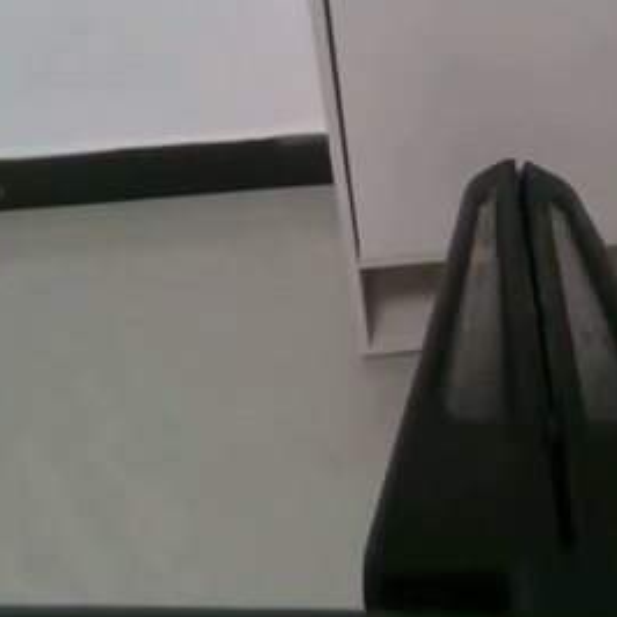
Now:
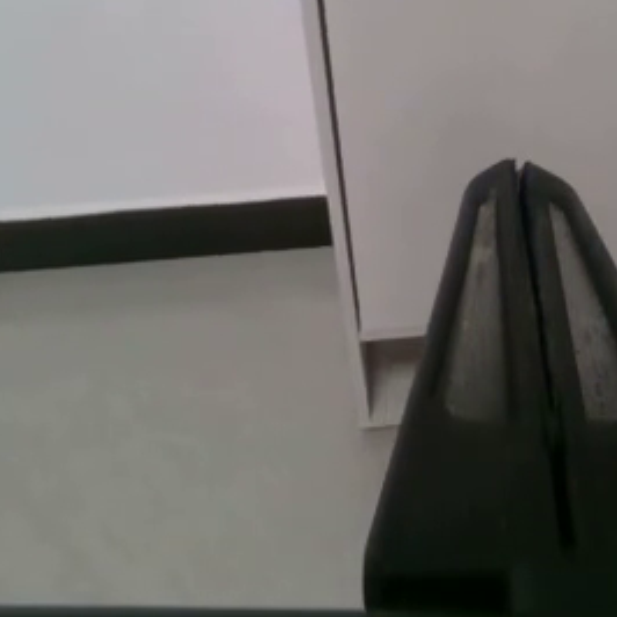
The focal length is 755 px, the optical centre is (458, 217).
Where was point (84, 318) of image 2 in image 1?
[91, 255]
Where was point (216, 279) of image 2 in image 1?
[218, 216]
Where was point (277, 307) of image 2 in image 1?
[278, 242]
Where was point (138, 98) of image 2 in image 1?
[136, 36]
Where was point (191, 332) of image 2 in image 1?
[195, 267]
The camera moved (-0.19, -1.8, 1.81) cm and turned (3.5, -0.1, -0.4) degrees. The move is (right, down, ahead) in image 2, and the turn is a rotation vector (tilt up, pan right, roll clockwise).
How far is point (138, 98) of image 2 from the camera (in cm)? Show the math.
Match in image 1: (136, 36)
Lens distortion: small
With the camera's turn undone = (136, 36) rotated by (-3.5, 0.1, 0.4) degrees = (143, 82)
Parallax in y = 82 - 98 = -16 px
Pixels from centre = 82 - 217 = -135 px
Depth = (focal length * move down - pixels from centre * move ahead) / parallax = (755 * (-1.8) - (-135) * 1.81) / (-16) = (-1359 - (-244.35)) / (-16) = -1114.65 / (-16) = 69.7 cm
